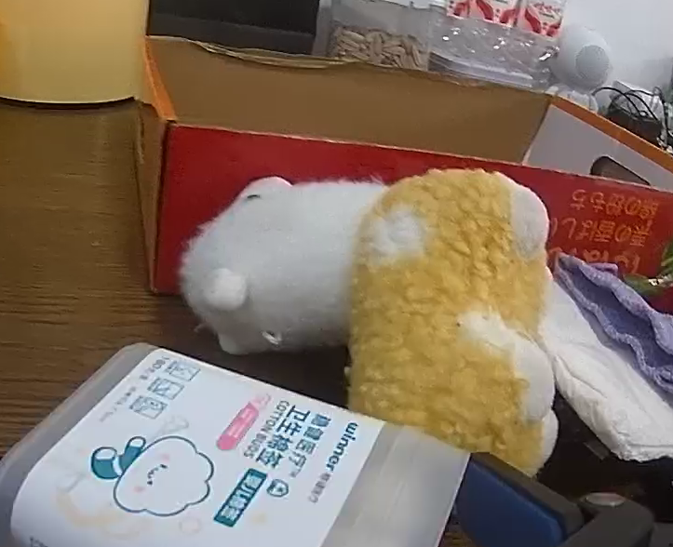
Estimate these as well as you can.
1. Tell me the distance from the camera to the surface at (256, 288).
(1) 0.080 metres (2) 0.213 metres (3) 0.131 metres
2
2. Work out how far the surface at (256, 288) is from the surface at (282, 73).
(1) 0.147 metres (2) 0.296 metres
2
3. What is the Euclidean distance between the surface at (265, 245) and the surface at (47, 202)?
(1) 0.094 metres (2) 0.179 metres
2
4. what depth is the surface at (265, 245) at
(1) 0.046 metres (2) 0.473 metres (3) 0.217 metres (4) 0.100 metres
3
5. Compared to the surface at (282, 73), how much farther from the lens is the surface at (275, 35)?
(1) 0.665 metres (2) 0.186 metres (3) 0.351 metres (4) 0.098 metres
2
6. Check whether the distance from the camera to the surface at (67, 193) exceeds 0.21 metres.
(1) No (2) Yes
2
7. Can you tell if the surface at (109, 77) is closer to the camera than the surface at (47, 202)?
(1) Yes (2) No
2
